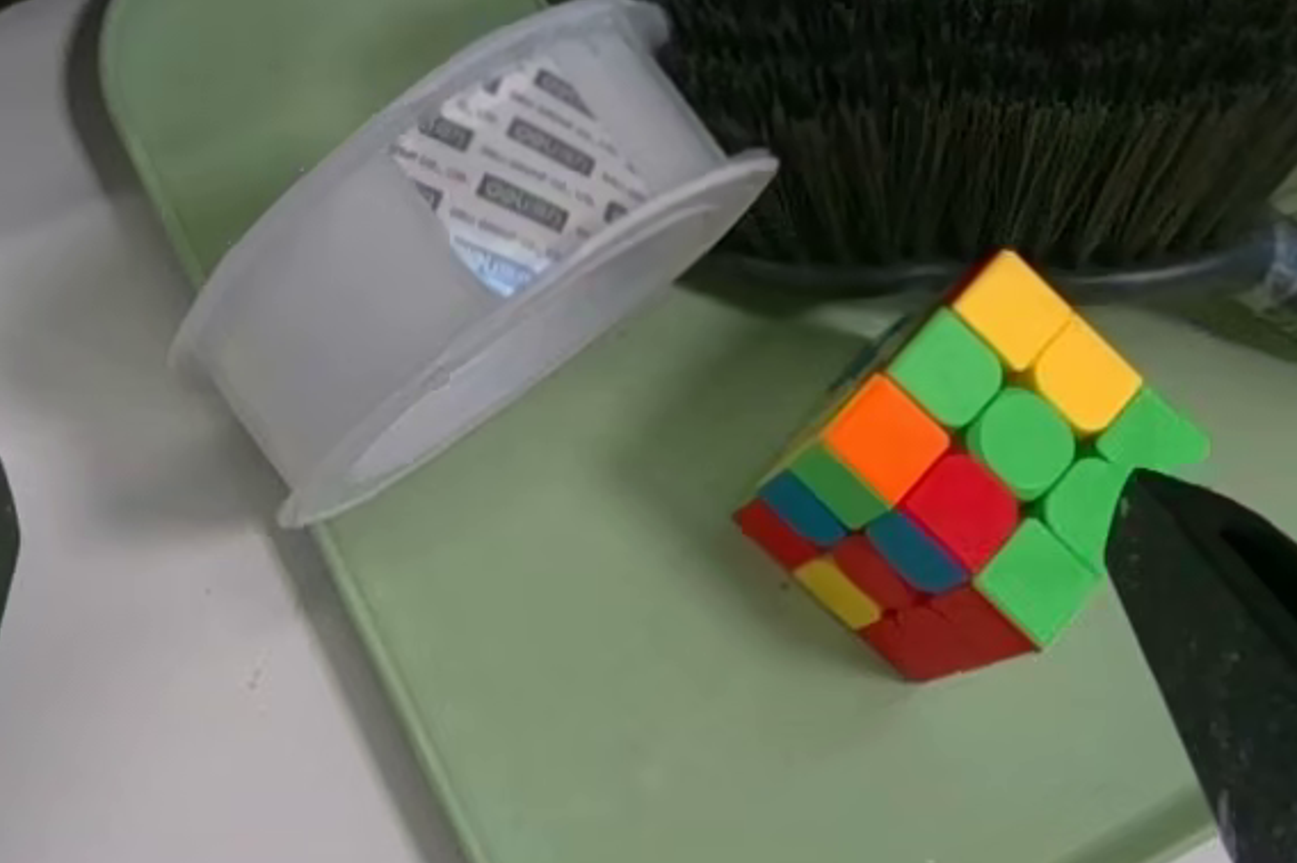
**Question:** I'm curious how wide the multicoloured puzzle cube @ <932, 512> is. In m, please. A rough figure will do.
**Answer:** I'd put it at 0.07 meters.

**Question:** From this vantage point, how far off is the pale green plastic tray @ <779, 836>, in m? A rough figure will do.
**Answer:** Somewhere near 0.30 meters.

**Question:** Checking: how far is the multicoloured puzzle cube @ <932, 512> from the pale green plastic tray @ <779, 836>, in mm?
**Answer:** I'd say 80 millimeters.

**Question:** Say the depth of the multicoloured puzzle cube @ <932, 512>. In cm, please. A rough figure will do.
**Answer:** 26 centimeters.

